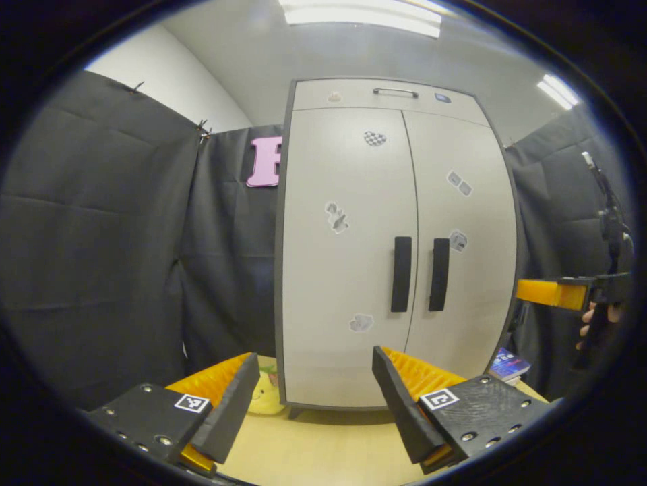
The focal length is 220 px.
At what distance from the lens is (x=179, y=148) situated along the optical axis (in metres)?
0.855

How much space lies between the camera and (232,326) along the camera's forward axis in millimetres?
907

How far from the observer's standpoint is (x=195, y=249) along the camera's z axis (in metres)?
0.909

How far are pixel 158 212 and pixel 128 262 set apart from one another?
0.298 meters

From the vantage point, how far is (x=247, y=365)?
11.5 cm

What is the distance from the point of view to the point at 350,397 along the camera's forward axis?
15.50 inches

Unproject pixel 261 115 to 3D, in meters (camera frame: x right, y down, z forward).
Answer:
(-0.765, -1.847, 2.220)

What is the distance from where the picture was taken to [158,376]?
0.578m

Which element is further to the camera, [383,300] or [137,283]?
[137,283]

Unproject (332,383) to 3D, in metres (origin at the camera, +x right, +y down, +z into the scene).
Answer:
(0.026, 0.369, 0.401)

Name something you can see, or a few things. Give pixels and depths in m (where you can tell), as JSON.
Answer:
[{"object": "small blue packet", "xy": [509, 364]}, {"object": "metal handle", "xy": [395, 92], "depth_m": 0.406}, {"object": "tall light-grey double-door shoe cabinet", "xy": [354, 223], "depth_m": 0.408}, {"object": "wooden table", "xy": [320, 445]}, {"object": "yellow soft toy", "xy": [266, 395], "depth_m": 0.460}]

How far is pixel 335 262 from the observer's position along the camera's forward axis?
410 millimetres

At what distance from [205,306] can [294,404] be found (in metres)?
0.710

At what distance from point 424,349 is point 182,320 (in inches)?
42.07

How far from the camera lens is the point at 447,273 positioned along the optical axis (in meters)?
0.337

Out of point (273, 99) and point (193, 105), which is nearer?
point (193, 105)

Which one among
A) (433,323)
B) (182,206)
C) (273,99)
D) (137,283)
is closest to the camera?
(433,323)

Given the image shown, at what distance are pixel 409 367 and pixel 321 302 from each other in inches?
12.35
